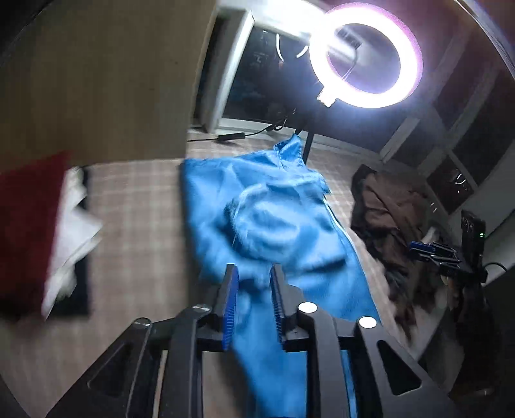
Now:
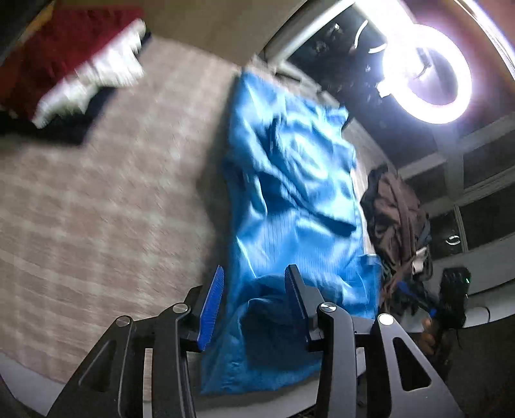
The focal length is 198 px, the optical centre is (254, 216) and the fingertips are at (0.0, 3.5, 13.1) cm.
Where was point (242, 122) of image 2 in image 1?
[199, 235]
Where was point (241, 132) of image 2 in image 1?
[202, 246]
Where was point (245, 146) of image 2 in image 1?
[209, 260]
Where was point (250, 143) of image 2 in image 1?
[213, 253]
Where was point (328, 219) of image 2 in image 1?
[315, 269]
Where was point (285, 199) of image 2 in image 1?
[261, 289]
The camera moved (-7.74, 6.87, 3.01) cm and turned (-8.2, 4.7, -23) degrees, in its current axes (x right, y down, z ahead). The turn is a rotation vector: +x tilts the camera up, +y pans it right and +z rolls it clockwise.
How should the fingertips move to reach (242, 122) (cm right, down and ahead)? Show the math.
In image 1: (199, 235)
Lens distortion: small
Corrected for the turn = (199, 235) rotated by (8.2, -4.7, 23) degrees = (184, 180)
Disparity in x = 184 - 242 = -58 px
Pixels from centre = 184 - 254 = -70 px
Depth = (focal length * move right - pixels from centre * move ahead) / disparity = (198 * (-7.74) - (-70) * 3.01) / (-58) = (-1532.52 - (-210.7)) / (-58) = -1321.82 / (-58) = 22.8 cm
Right of the camera ~ -1.6 cm
Down from the camera ~ -11.8 cm
Offset = (right, down, depth) - fingertips = (-1.6, -11.8, 22.8) - (0.0, 3.5, 13.1) = (-1.6, -15.3, 9.7) cm
Would the fingertips close on that exact spot? no
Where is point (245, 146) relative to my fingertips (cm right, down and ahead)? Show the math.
In image 1: (209, 260)
Lens distortion: small
Corrected for the turn = (209, 260) rotated by (8.2, -4.7, 23) degrees = (184, 208)
Disparity in y = 208 - 146 = 62 px
Pixels from centre = 208 - 216 = -8 px
Depth = (focal length * move down - pixels from centre * move ahead) / disparity = (198 * 6.87 - (-8) * 3.01) / 62 = (1360.26 - (-24.08)) / 62 = 1384.34 / 62 = 22.3 cm
Right of the camera ~ -1.1 cm
Down from the camera ~ -8.4 cm
Offset = (right, down, depth) - fingertips = (-1.1, -8.4, 22.3) - (0.0, 3.5, 13.1) = (-1.1, -11.9, 9.2) cm
Would the fingertips close on that exact spot? no
